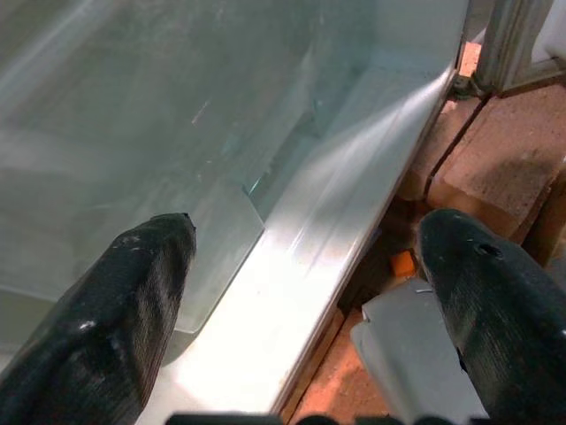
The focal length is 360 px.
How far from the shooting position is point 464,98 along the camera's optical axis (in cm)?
38.3

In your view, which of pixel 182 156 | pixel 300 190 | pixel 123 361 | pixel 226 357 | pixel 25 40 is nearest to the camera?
pixel 123 361

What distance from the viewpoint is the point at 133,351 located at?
0.065m

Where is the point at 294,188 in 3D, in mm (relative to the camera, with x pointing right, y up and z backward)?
(7, 19, -309)

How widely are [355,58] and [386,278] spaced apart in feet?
0.996

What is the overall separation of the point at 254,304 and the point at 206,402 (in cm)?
7.3

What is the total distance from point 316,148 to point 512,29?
0.671 ft

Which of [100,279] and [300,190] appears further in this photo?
[300,190]

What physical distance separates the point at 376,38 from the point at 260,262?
25.0cm

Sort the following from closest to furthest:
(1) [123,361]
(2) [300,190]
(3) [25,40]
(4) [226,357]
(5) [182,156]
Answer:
1. (1) [123,361]
2. (3) [25,40]
3. (5) [182,156]
4. (4) [226,357]
5. (2) [300,190]

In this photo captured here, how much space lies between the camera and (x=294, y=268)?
0.908 ft

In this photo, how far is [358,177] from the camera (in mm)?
304

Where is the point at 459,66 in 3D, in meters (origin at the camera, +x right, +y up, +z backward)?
(0.172, 0.144, -0.354)

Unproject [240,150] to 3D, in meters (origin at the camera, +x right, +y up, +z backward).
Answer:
(-0.033, 0.041, -0.247)

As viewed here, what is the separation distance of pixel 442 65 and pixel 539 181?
0.142 metres

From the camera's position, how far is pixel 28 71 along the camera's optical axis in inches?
4.63

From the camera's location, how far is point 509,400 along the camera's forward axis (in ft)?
0.219

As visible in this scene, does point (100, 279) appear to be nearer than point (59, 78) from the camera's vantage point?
Yes

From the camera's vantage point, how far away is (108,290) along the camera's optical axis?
62mm

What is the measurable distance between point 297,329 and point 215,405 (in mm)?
75

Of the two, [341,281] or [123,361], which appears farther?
[341,281]

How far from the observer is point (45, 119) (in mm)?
128

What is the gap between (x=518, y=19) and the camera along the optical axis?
30.6cm
